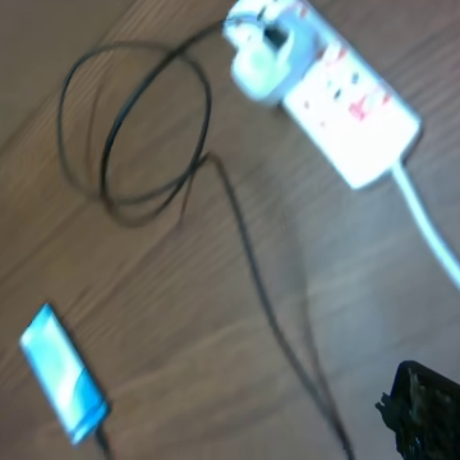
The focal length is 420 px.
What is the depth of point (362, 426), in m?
0.335
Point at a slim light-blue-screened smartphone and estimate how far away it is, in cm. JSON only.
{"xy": [74, 395], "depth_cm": 49.7}
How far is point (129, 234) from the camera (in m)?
0.471
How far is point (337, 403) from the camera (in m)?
0.346
